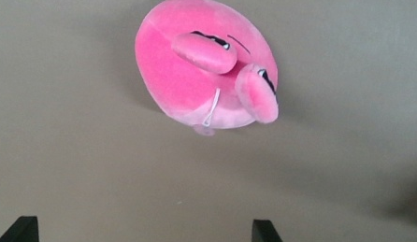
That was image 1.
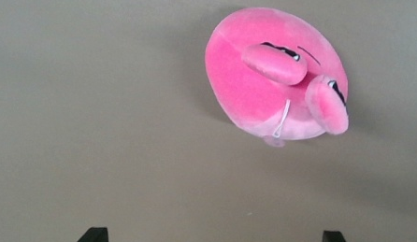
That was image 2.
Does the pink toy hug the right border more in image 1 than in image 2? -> No.
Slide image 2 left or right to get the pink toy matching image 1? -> Left.
